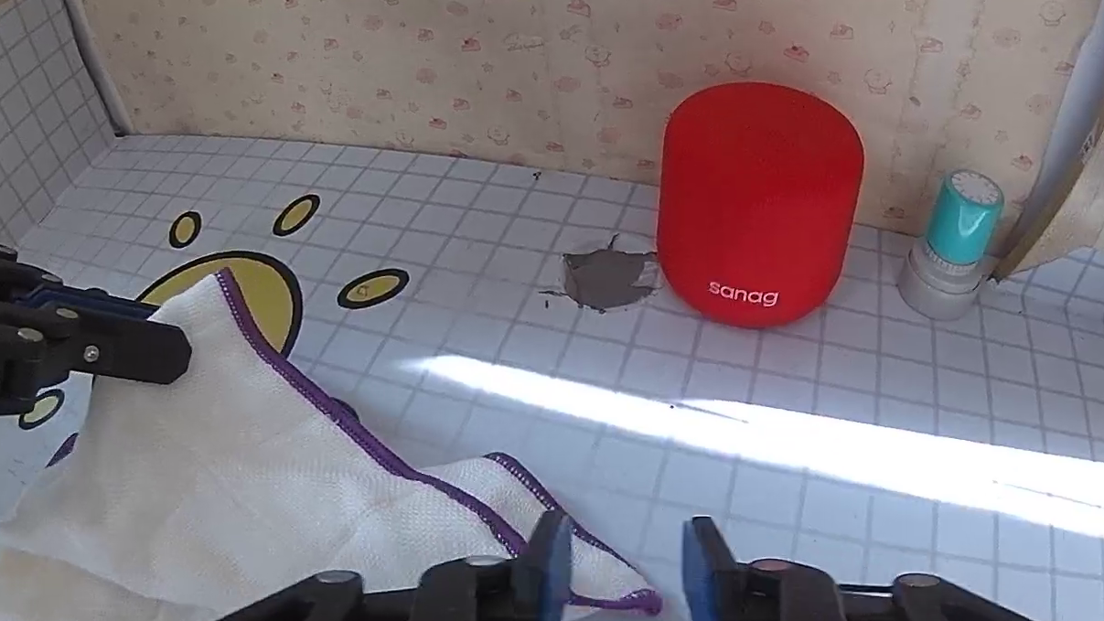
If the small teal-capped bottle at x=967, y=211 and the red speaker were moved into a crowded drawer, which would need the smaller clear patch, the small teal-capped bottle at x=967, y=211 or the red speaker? The small teal-capped bottle.
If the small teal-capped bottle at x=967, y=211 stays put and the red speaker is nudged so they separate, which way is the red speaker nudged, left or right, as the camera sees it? Left.
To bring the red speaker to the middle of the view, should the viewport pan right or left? Right.
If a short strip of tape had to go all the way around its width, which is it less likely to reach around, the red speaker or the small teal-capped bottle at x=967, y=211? The red speaker.
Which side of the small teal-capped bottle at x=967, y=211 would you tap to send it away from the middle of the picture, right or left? Left.
